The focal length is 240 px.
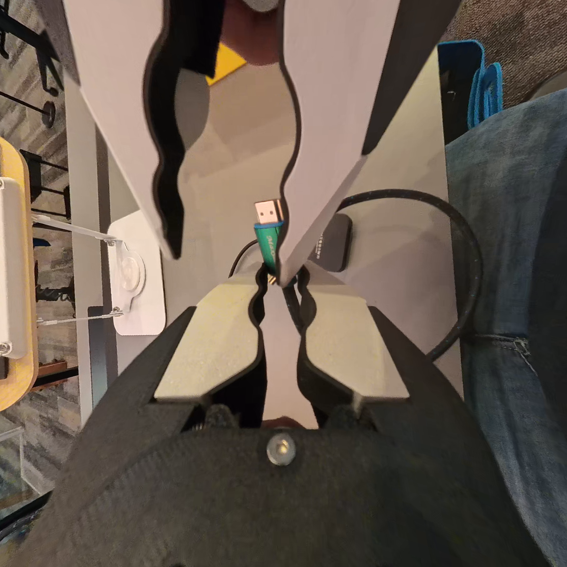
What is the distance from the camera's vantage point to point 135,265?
43.1 cm

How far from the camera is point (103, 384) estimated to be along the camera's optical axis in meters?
0.52

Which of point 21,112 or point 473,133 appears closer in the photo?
point 473,133

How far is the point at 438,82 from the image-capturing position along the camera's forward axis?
0.693 ft

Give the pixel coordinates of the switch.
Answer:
(334, 242)

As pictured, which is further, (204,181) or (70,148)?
(70,148)

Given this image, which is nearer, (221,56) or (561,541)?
(561,541)

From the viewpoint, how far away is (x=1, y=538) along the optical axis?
211.4cm

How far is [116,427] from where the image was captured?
0.06m

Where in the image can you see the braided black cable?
(476,258)

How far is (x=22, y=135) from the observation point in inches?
109.39

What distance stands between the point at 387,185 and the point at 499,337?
0.572ft

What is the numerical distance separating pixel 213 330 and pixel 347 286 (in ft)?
0.19

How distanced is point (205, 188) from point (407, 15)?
0.35 m

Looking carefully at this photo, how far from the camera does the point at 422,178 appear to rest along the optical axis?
0.22 m

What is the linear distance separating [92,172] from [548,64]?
1223mm

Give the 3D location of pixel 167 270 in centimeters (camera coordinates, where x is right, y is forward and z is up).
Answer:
(-19.7, 40.4, 2.1)

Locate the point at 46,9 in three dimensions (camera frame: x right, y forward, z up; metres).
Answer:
(-0.057, 0.058, 0.066)

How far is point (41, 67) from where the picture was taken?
205.1 cm

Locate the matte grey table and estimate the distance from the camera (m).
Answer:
[399,291], 0.230 m
